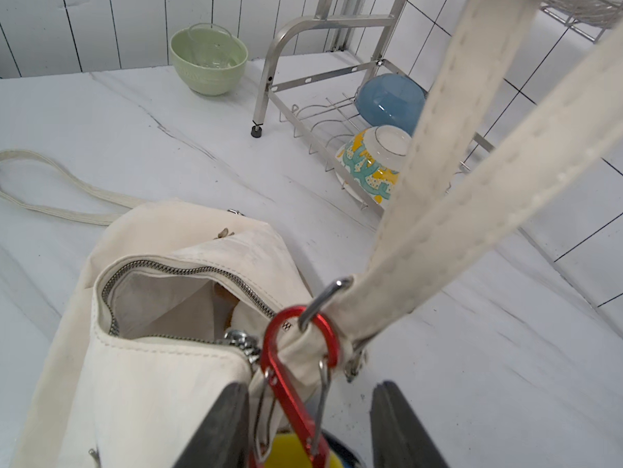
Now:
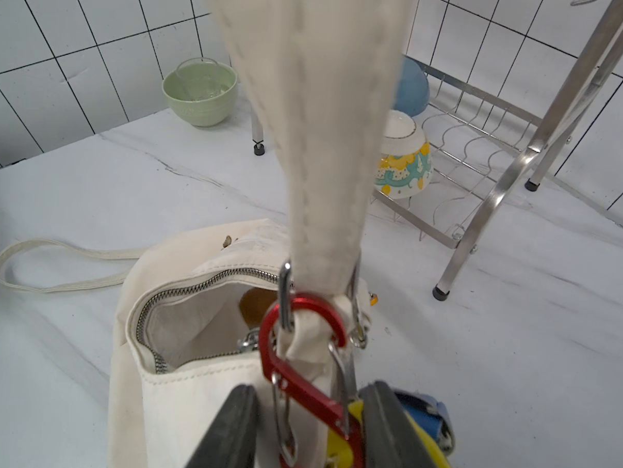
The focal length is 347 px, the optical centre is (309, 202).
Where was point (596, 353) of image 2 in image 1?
[529, 384]
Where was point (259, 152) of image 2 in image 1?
[256, 134]
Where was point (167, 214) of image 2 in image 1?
[154, 173]
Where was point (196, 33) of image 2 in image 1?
[212, 0]
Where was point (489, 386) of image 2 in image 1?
[437, 397]
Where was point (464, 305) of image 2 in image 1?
[426, 321]
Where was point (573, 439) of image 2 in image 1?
[501, 455]
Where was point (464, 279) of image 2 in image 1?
[429, 298]
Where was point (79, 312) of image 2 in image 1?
[47, 253]
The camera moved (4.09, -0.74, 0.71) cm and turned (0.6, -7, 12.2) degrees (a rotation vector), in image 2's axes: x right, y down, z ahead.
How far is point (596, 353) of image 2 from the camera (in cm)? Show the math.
Match in image 1: (529, 384)
Lens distortion: small, but non-square pixels can throw off triangulation
Depth ≈ 34.2 cm
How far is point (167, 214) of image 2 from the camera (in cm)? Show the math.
Match in image 1: (154, 173)
Lens distortion: small
Corrected for the turn = (154, 173) rotated by (-0.6, 7, -12.2) degrees = (200, 205)
Disparity in x = 200 − 167 = 33 px
Pixels from centre = 200 − 309 = -109 px
Depth = (focal length × move right − pixels from centre × move ahead) / disparity = (347 × 4.09 − (-109) × 0.71) / 33 = (1419.23 − (-77.39)) / 33 = 1496.62 / 33 = 45.4 cm
